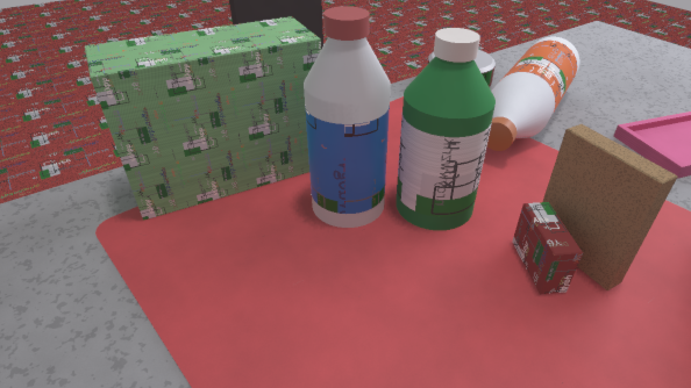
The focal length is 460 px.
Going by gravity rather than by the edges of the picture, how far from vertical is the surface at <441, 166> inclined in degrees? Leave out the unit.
0
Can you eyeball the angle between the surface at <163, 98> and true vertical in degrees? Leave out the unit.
0
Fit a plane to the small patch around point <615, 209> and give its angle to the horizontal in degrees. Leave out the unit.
90
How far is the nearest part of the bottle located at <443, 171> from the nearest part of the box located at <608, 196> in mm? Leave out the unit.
51
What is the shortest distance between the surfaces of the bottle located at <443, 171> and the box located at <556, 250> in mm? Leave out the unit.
40
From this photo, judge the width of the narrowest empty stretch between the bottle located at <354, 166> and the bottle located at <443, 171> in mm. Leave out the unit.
10
